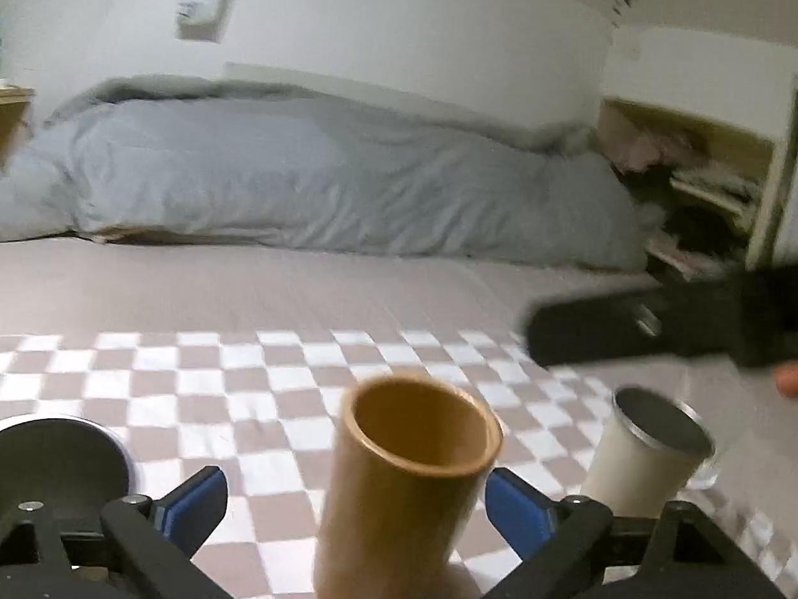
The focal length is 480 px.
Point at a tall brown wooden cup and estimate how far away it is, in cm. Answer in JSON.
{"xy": [419, 445], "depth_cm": 23.3}
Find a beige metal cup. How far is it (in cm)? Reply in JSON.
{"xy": [652, 445], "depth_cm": 24.0}
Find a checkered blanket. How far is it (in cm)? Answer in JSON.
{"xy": [242, 403], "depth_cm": 37.6}
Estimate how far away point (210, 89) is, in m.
1.059
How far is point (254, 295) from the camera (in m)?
0.771
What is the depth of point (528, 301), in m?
0.972
